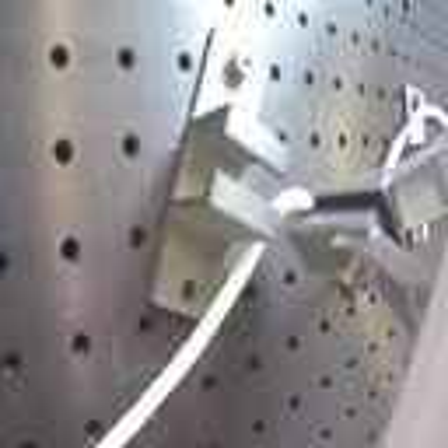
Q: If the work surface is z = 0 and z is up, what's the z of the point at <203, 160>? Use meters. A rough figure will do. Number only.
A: 0.00
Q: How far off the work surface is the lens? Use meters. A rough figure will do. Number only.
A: 0.12
